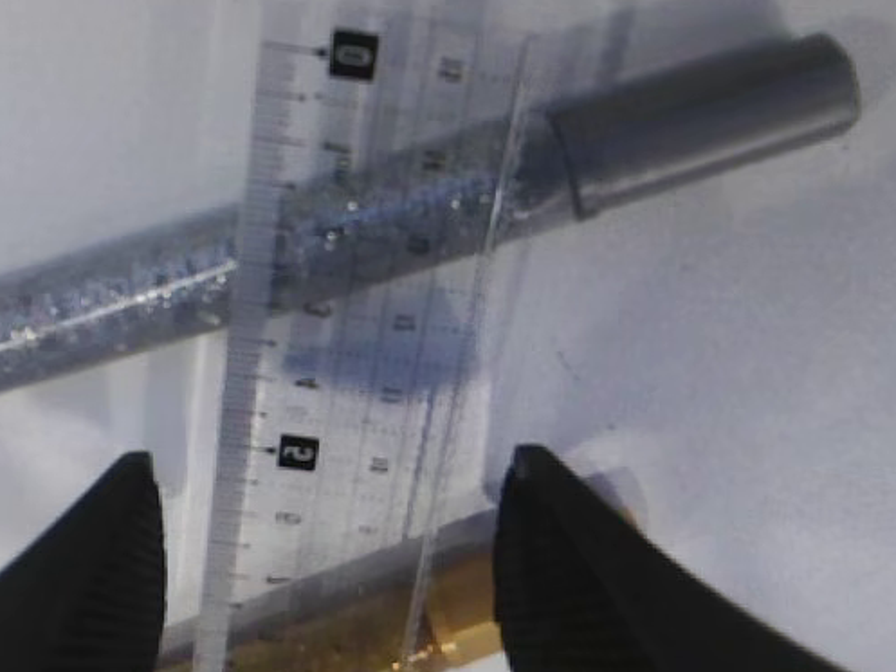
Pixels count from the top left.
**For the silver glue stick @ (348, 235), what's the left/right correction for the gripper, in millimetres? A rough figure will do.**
3 mm to the right

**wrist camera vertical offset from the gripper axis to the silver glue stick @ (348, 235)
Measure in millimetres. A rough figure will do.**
35 mm up

